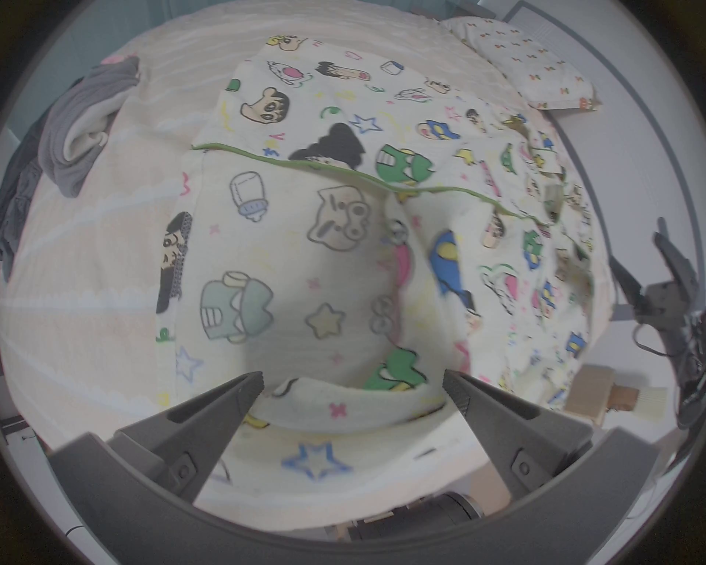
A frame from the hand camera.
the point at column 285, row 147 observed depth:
11.0 centimeters
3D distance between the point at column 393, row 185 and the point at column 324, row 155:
5.2 centimeters
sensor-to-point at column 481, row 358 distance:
12.5 centimeters
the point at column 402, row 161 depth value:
12.9 centimeters
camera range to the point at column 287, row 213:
10.5 centimeters
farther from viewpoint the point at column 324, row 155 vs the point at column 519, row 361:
the point at column 519, row 361
